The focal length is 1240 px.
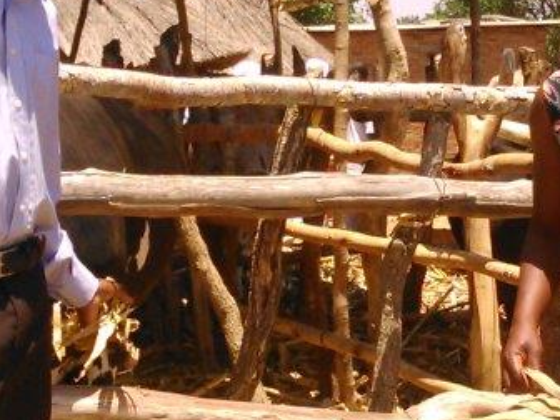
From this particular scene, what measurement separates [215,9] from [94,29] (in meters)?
2.20

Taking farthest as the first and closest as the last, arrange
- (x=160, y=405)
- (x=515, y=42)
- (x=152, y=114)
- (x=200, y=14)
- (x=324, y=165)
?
(x=515, y=42) → (x=200, y=14) → (x=152, y=114) → (x=324, y=165) → (x=160, y=405)

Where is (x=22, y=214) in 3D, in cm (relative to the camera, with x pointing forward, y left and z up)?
(228, 45, -1)

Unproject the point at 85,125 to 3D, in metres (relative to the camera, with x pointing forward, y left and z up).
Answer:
(5.78, 0.87, 0.38)

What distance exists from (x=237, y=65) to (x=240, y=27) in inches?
246

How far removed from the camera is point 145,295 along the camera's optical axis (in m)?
5.58

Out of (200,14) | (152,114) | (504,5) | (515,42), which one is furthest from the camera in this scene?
(504,5)

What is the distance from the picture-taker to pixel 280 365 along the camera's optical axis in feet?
20.5

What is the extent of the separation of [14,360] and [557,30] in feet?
46.6

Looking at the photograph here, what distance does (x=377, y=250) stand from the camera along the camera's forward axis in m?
4.83

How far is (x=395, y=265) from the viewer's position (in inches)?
143

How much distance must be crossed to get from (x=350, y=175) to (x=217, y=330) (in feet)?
10.4

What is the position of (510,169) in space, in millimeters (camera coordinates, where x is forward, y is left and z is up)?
(4370, -825, 146)

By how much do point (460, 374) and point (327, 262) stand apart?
7.22ft

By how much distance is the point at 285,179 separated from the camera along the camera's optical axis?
3285 mm

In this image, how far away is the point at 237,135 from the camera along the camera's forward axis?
6193mm

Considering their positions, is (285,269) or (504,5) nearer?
(285,269)

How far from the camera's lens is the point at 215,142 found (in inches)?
260

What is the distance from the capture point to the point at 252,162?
7.02 m

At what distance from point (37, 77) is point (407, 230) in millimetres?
1490

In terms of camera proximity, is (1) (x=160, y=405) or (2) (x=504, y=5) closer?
(1) (x=160, y=405)

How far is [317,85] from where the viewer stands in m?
3.52

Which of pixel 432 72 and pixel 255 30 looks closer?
pixel 432 72
